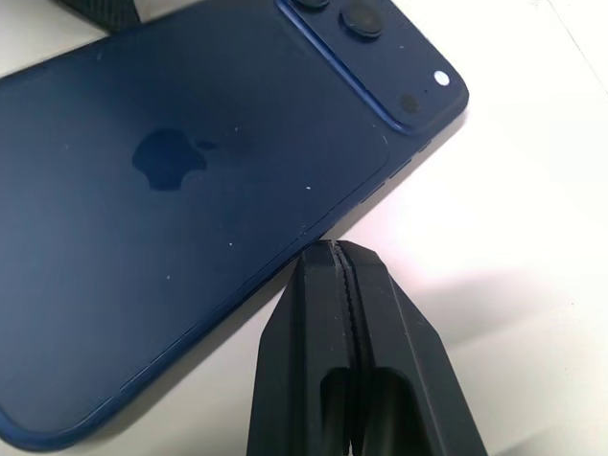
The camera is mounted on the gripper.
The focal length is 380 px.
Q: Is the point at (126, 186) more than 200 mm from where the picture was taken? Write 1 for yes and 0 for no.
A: 0
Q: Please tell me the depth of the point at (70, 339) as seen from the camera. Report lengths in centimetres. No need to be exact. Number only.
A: 7
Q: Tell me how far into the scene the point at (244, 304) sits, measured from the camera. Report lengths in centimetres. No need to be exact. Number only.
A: 9
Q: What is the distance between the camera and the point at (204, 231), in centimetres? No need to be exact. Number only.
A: 9
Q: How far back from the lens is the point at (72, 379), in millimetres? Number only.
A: 70
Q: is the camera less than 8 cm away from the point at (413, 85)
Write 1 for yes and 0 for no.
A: 0
